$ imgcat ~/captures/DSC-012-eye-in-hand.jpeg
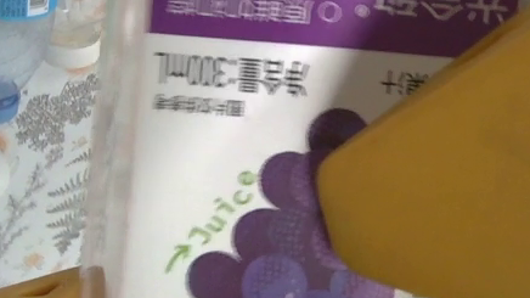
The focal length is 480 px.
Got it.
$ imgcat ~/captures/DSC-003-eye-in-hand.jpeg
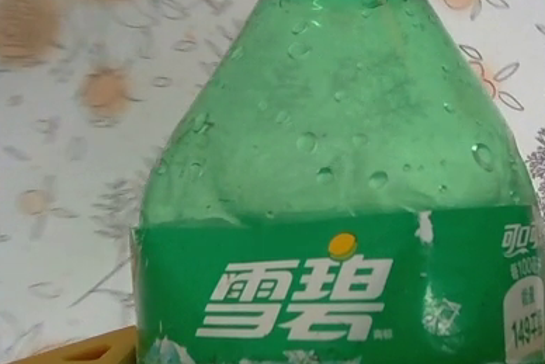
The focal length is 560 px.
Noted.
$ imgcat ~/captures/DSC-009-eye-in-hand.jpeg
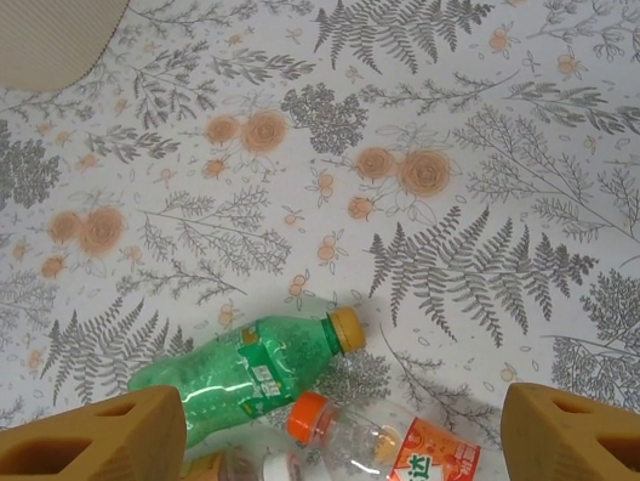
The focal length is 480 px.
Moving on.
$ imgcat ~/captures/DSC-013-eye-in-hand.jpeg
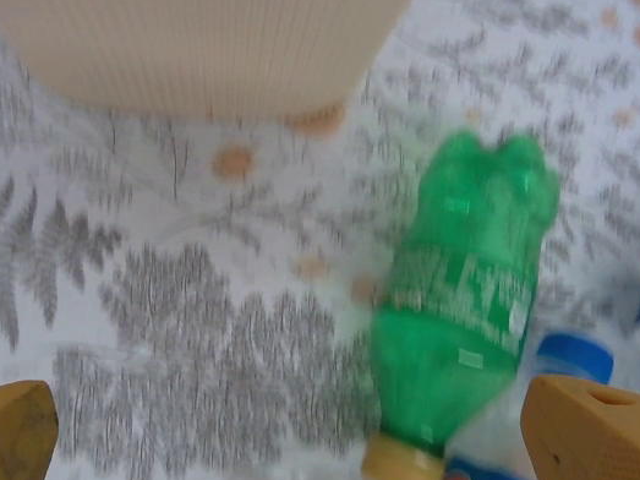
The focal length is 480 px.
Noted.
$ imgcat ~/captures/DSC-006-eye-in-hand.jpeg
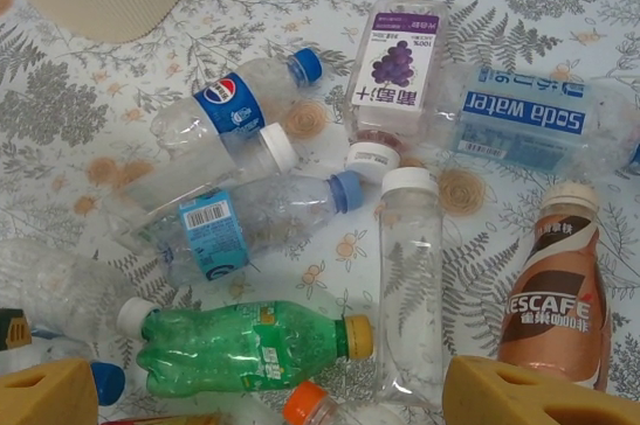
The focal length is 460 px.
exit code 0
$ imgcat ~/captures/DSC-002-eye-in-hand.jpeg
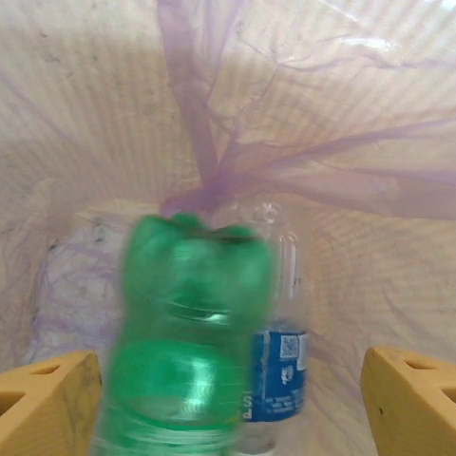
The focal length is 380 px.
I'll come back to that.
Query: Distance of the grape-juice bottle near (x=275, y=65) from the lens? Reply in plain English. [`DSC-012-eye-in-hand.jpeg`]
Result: Roughly 6.6 cm from the viewpoint.
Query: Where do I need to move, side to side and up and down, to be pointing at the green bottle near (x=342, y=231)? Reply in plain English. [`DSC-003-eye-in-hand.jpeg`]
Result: Move 0.1 cm left and 3.4 cm up.
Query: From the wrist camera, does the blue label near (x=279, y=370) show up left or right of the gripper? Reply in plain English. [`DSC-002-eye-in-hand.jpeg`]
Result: Right, no doubt.
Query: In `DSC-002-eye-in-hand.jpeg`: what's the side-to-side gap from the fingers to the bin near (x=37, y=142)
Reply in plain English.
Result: About 8.5 cm left, I think.
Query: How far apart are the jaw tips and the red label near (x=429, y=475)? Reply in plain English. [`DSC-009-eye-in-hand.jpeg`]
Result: My estimate: 19.6 cm.
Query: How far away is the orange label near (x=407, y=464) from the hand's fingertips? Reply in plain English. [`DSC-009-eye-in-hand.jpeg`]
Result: 19.5 cm.
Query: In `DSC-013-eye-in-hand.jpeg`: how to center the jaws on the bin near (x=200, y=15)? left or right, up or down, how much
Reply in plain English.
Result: Move 3.2 cm left and 6.5 cm up.
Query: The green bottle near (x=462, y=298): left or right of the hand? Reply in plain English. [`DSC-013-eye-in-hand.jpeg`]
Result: I'd say right.
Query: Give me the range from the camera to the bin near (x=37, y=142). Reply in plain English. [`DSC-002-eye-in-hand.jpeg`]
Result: Roughly 16.5 cm.
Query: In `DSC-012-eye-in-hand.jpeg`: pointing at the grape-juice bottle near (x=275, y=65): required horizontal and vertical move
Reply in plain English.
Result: Adjust 0.4 cm left and 4.9 cm up.
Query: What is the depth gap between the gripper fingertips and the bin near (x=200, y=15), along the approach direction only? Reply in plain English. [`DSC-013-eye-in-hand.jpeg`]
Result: The bin near (x=200, y=15) is 12.0 cm ahead.
